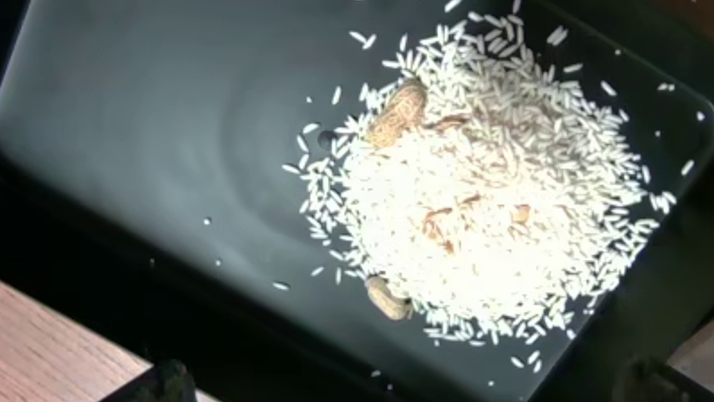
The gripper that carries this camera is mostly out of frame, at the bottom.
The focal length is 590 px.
1. Work out how far the gripper fingertips are from the shallow black tray at pixel (119,280).
17.5 cm from the fingertips.
